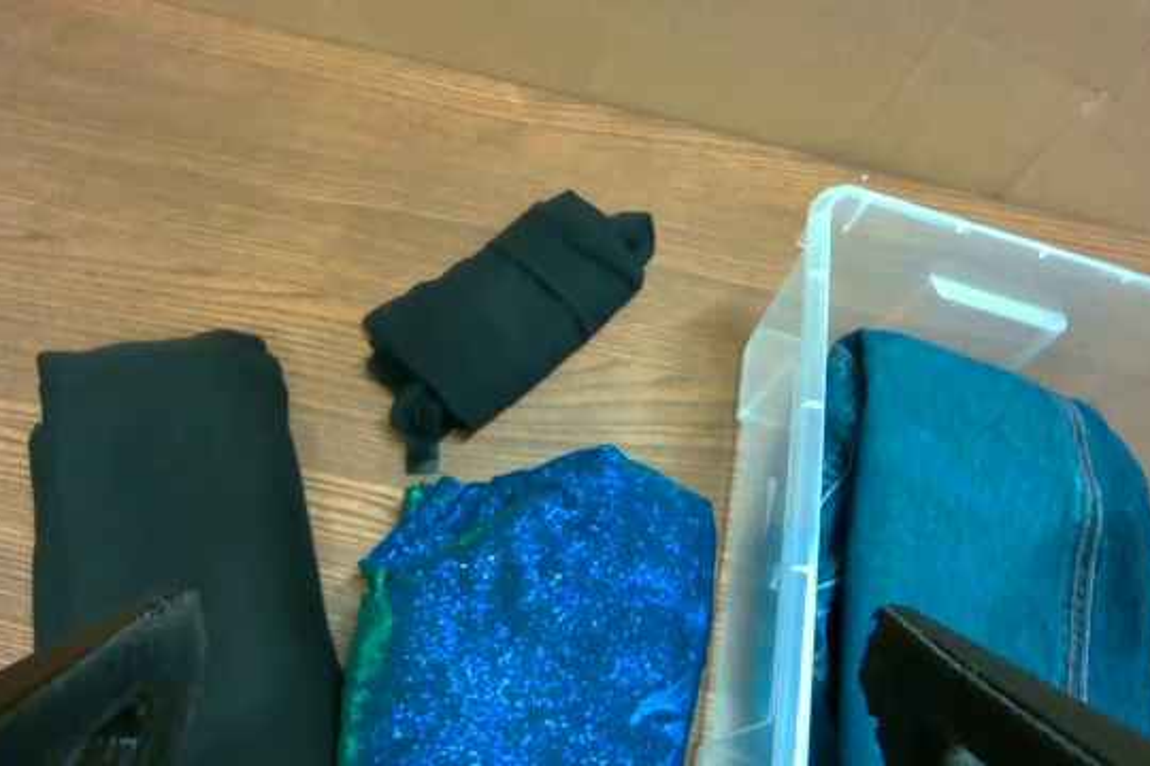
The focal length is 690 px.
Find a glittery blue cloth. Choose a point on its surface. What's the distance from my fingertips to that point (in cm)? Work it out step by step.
Where the fingertips would meet: pixel (524, 629), depth ≈ 9.5 cm
Glittery blue cloth: pixel (531, 656), depth ≈ 31.2 cm
Ahead = object depth − fingertip depth = 31.2 − 9.5 = 21.7 cm
Right of the fingertips ≈ 0.1 cm
Down from the fingertips ≈ 8.9 cm
Total distance = √(ahead² + right² + down²) = √(21.7² + 0.1² + 8.9²) = 23.5 cm
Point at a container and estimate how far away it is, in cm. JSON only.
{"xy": [1046, 311], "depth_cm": 41.9}
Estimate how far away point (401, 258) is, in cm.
49.2
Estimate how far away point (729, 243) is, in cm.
54.8
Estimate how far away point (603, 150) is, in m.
0.575
